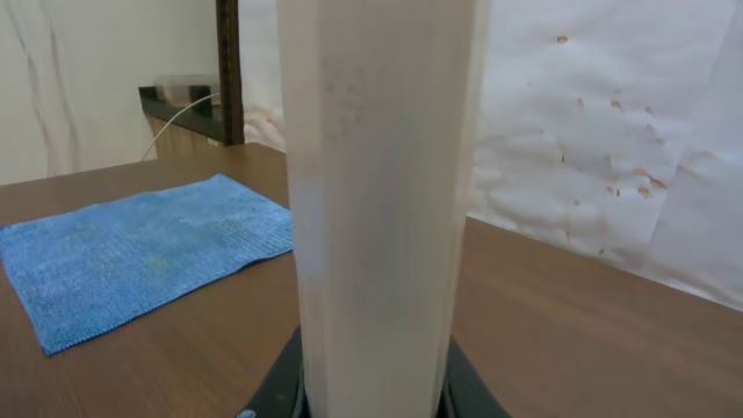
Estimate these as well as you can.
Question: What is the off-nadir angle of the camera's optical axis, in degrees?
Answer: About 66°

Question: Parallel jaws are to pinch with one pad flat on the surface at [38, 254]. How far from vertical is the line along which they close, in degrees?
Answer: About 1°

